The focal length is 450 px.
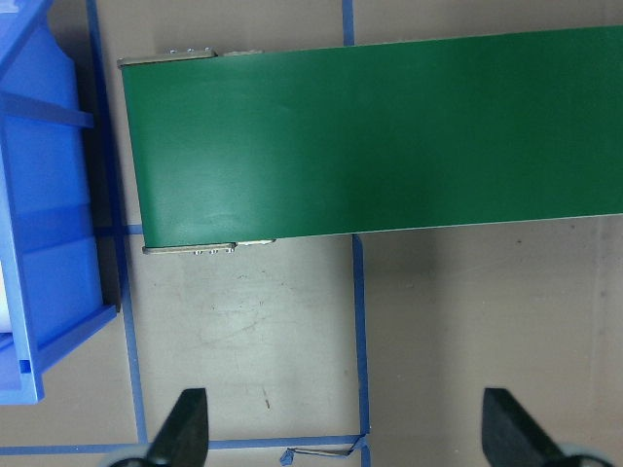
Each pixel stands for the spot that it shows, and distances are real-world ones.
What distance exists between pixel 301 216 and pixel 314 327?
14.1 centimetres

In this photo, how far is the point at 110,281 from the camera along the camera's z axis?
1.519 ft

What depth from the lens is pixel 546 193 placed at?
37.5 centimetres

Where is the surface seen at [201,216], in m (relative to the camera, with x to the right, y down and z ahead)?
(-0.095, -0.016, 0.382)

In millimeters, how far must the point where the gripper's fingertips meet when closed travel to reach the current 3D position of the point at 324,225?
231

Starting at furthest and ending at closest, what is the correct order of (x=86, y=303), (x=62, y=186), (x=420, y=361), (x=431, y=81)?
(x=420, y=361)
(x=86, y=303)
(x=62, y=186)
(x=431, y=81)

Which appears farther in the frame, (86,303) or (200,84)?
(86,303)

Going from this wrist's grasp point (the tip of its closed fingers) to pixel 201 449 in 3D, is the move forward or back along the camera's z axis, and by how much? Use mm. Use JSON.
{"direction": "back", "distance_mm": 21}

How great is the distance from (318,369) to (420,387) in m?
0.108

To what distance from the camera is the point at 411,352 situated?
0.468 meters

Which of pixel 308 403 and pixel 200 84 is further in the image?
pixel 308 403

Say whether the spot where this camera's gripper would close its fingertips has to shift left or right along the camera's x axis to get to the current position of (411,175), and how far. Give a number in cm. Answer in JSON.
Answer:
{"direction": "right", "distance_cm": 6.8}

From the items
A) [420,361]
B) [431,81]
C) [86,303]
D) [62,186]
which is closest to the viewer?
[431,81]

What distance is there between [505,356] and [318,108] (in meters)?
0.316

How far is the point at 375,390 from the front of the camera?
1.560 feet

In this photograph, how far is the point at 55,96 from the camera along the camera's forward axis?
389 mm

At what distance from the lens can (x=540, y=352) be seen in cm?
46.6

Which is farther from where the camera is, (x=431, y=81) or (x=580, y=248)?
(x=580, y=248)

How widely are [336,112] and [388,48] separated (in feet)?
0.212

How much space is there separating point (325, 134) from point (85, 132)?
244 millimetres

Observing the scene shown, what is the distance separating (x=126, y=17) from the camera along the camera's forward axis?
0.425 metres

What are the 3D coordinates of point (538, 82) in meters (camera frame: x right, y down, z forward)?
(0.181, -0.123, 0.362)

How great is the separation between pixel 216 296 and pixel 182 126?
17.8 cm

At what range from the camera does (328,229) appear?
38.2 cm

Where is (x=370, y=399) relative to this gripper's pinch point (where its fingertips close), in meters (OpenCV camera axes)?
(0.047, 0.116, 0.317)

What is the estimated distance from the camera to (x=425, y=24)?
1.378ft

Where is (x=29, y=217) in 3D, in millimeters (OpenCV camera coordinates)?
(-220, -14, 349)
